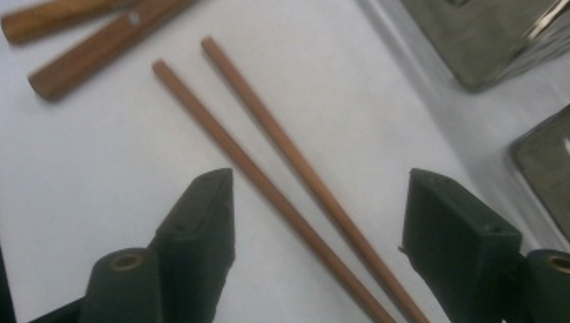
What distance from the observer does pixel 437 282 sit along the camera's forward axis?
81 millimetres

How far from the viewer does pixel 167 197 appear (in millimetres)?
174

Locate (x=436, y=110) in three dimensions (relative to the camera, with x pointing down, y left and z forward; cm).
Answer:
(-2.7, -8.1, 19.3)

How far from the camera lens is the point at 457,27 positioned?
18.0 cm

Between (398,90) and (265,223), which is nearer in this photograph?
(265,223)

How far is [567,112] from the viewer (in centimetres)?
14.7

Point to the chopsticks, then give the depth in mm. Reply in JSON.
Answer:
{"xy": [314, 190], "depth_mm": 176}

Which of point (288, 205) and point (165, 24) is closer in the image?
point (288, 205)

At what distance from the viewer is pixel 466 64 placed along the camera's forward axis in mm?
185

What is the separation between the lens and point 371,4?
0.216 meters

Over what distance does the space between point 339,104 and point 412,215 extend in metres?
0.110

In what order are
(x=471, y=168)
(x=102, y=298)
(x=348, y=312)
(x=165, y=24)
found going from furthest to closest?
(x=165, y=24) → (x=471, y=168) → (x=348, y=312) → (x=102, y=298)

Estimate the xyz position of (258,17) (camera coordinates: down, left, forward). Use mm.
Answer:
(-83, 15, 211)

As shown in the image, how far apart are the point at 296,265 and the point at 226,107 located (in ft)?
0.289

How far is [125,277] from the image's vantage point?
0.062 m

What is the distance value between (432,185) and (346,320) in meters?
0.096

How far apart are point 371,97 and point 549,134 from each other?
0.270 feet

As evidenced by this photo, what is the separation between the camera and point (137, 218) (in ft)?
0.560
